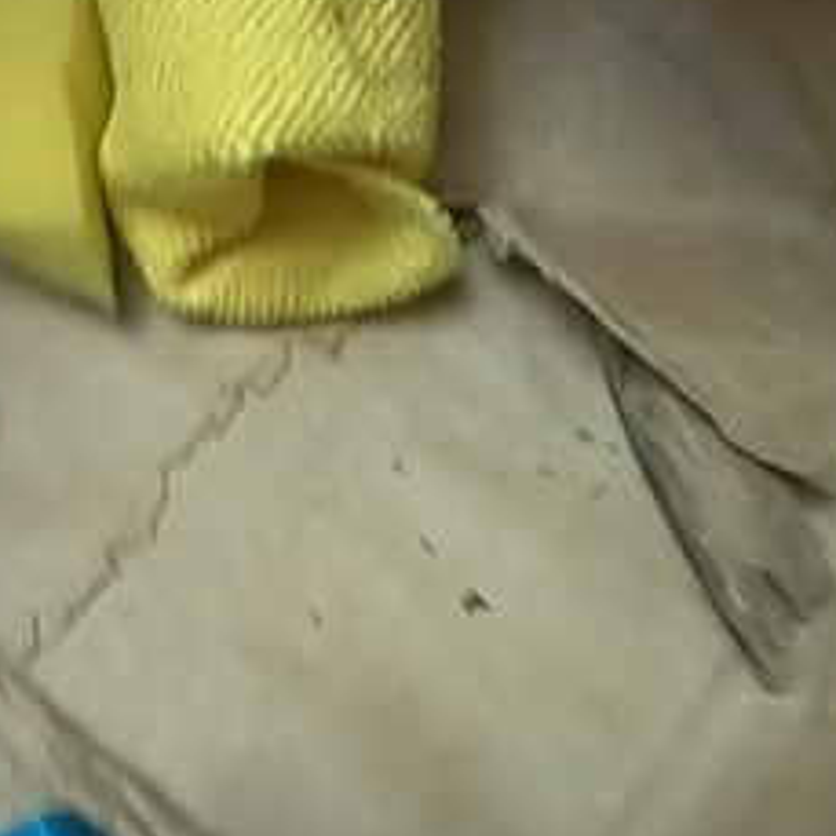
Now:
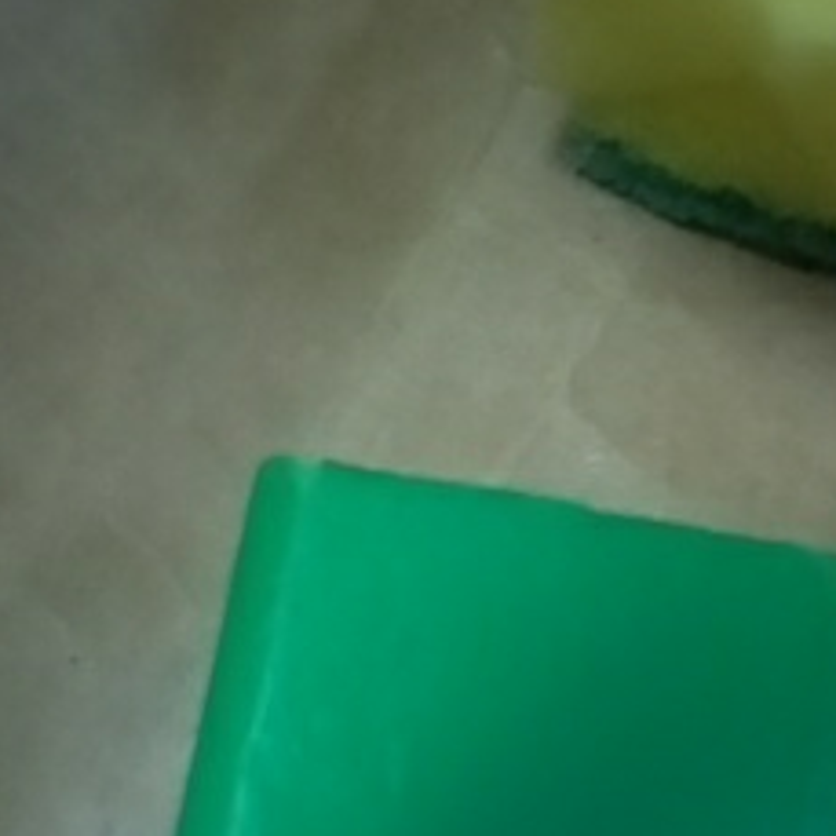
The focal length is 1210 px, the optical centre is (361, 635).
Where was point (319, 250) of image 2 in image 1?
out of view
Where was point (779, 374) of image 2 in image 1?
out of view
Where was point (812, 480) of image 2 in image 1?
out of view
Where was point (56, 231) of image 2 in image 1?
out of view
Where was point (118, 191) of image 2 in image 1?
out of view
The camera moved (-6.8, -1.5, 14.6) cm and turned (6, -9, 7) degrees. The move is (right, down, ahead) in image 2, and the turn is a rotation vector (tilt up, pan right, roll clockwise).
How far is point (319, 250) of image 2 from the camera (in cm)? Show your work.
In image 1: out of view, so can't triangulate
Depth ≈ 7.3 cm
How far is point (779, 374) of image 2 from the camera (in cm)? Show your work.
In image 1: out of view, so can't triangulate
Depth ≈ 7.3 cm
